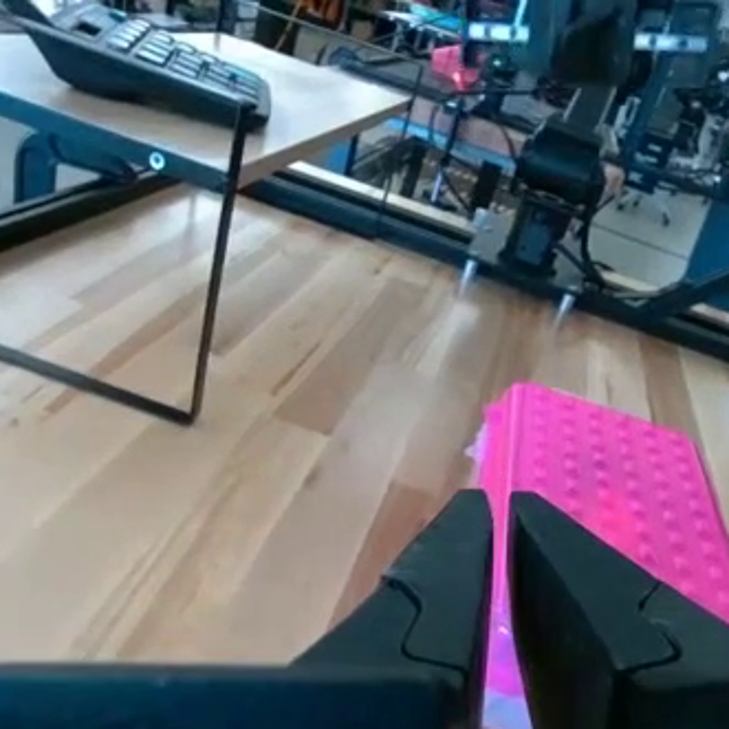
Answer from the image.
To be level with the pink box located at x=613, y=470, the gripper must still advance 24.4 centimetres.
I need to move sideways to line up with the pink box located at x=613, y=470, and the move is 7.7 centimetres to the right.
